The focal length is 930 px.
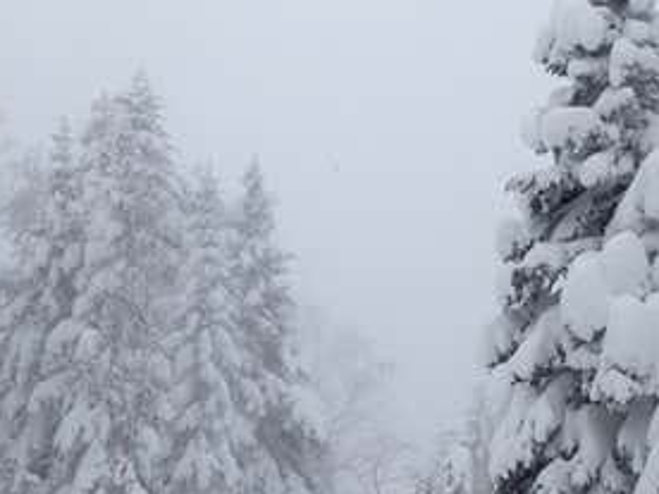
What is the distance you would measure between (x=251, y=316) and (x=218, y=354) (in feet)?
8.88

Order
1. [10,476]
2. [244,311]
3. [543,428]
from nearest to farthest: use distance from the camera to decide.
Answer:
[543,428] < [10,476] < [244,311]

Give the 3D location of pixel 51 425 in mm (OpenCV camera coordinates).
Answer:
(-7656, 4939, 25230)

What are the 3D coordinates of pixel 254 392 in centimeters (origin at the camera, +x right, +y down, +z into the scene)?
(-235, 455, 2874)

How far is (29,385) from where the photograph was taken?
26.1 metres

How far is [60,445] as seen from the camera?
23408mm

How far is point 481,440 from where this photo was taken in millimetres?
41193

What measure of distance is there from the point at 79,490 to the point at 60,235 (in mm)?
7517

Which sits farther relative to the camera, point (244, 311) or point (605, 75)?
point (244, 311)

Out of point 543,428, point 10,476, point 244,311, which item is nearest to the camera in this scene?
point 543,428

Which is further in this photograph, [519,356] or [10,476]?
[10,476]

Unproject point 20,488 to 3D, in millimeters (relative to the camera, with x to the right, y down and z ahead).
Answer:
(-8300, 6480, 24499)

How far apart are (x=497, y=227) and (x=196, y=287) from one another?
1687cm

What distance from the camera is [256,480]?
96.0 feet

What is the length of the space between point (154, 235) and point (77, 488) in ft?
23.4

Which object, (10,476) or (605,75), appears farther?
(10,476)

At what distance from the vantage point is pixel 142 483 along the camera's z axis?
24.1m

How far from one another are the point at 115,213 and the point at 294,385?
8.89 meters

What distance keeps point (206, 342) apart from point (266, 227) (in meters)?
5.08

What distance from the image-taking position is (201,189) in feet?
97.1

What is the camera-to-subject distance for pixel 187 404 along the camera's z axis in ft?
90.1

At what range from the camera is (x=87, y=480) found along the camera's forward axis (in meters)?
23.0

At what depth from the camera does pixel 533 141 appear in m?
12.6
